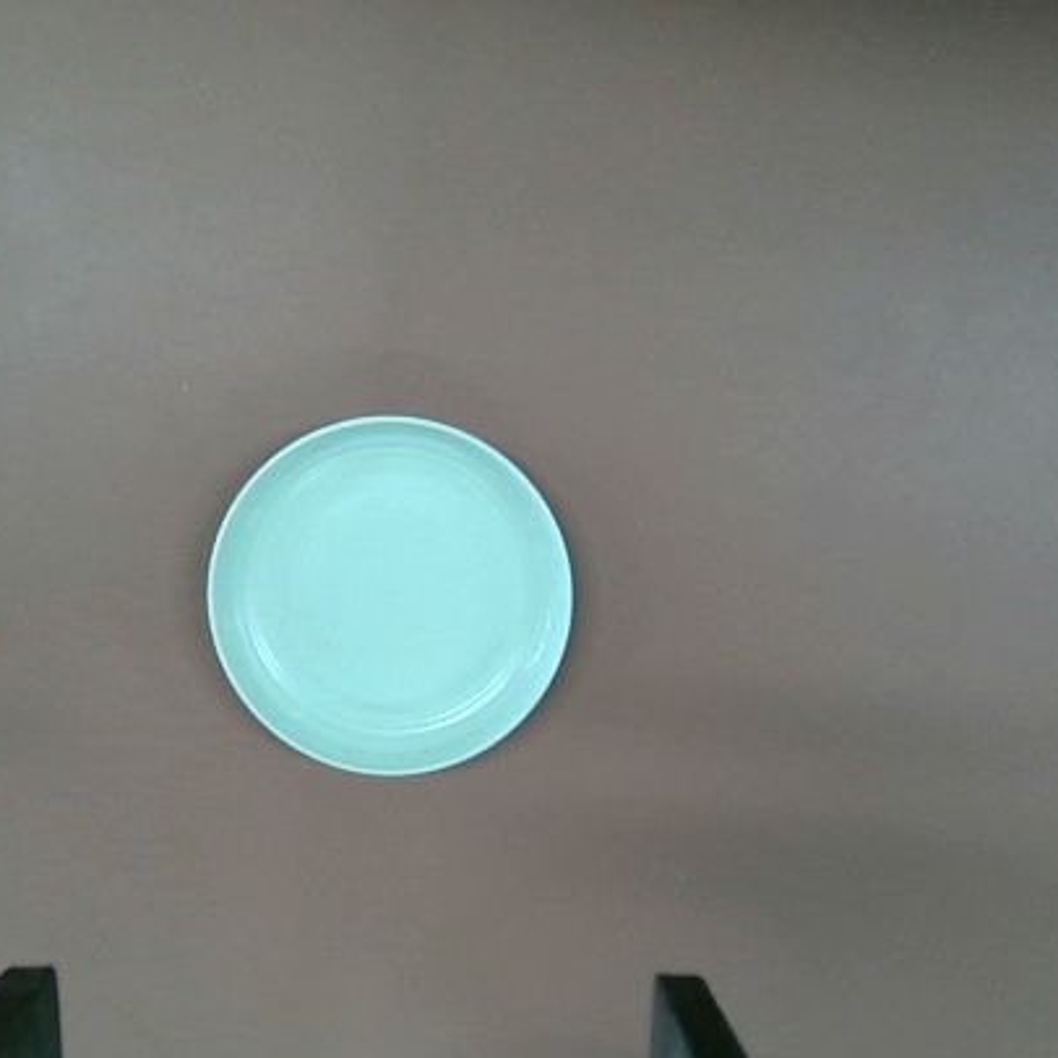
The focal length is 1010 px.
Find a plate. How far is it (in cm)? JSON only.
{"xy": [392, 598], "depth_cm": 57.0}
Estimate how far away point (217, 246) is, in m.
0.54
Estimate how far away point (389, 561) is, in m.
0.56
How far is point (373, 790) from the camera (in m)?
0.60
